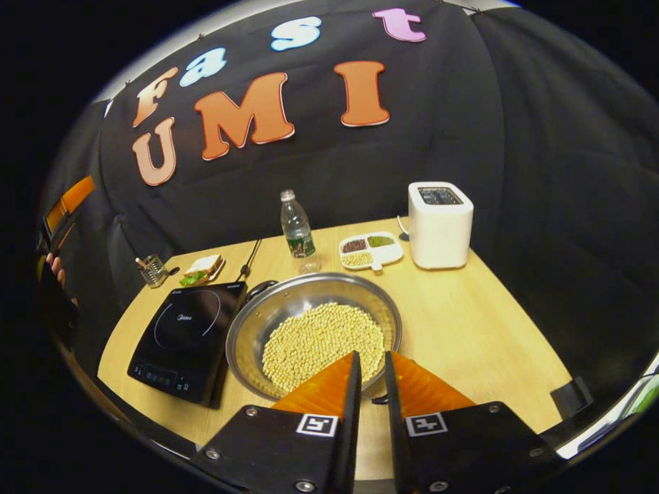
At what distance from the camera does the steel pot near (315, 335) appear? 34 cm from the camera.
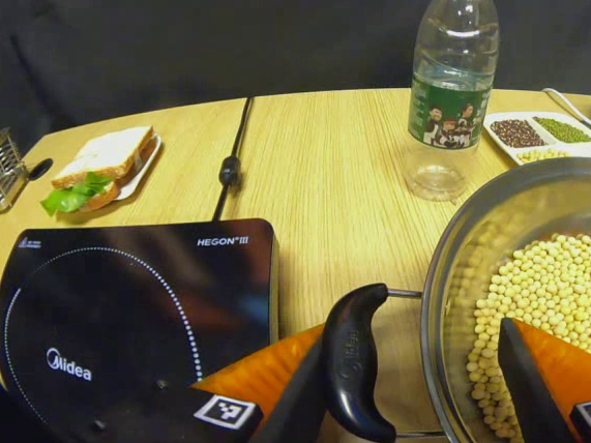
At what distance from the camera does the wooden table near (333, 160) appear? 34 cm from the camera.
